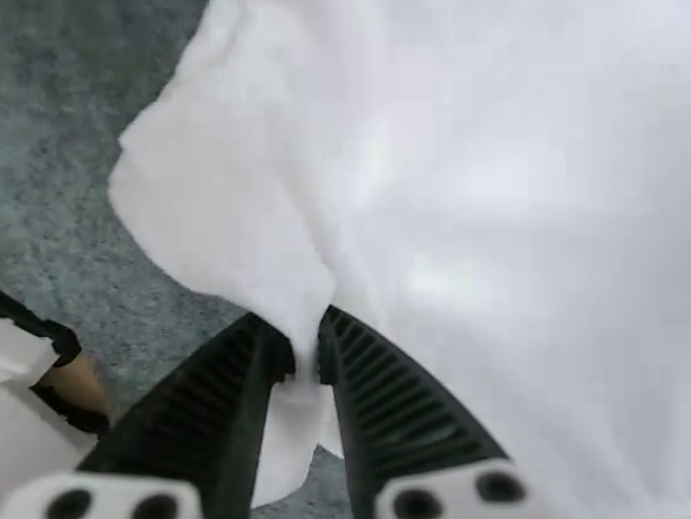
In this image, the depth of the white shirt seen at x=469, y=170 is roughly 0.129 m.
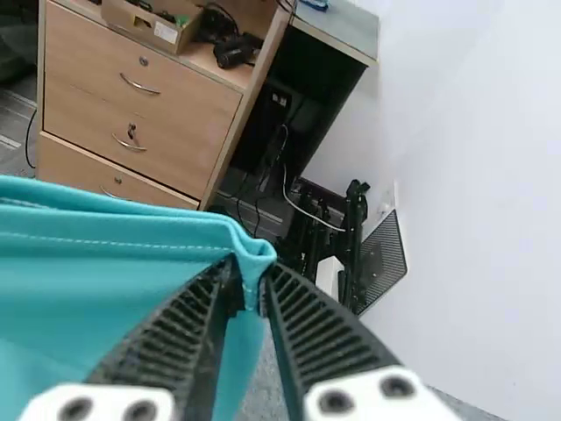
In this image, the depth of point x=334, y=37 is roughly 0.959 m.
